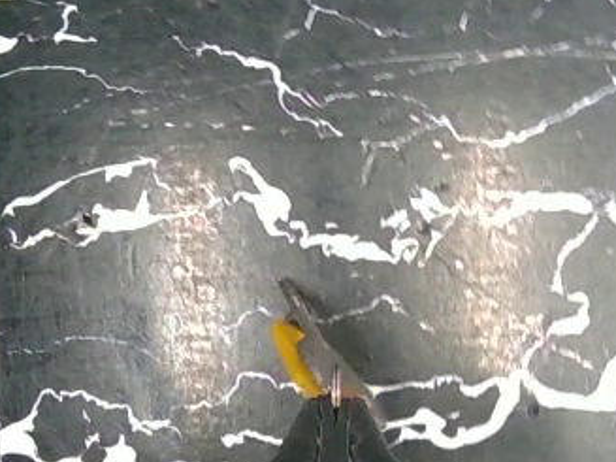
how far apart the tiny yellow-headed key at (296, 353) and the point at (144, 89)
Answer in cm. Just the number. 8.0
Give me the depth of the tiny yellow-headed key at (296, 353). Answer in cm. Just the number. 19.6
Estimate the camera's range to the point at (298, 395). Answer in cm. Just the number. 19.7
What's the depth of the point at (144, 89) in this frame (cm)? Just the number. 20.2
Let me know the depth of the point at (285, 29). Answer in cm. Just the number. 19.9
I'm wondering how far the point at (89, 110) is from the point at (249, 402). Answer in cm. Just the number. 8.8
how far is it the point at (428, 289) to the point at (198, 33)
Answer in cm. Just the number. 9.0
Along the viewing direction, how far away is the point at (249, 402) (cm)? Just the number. 19.8
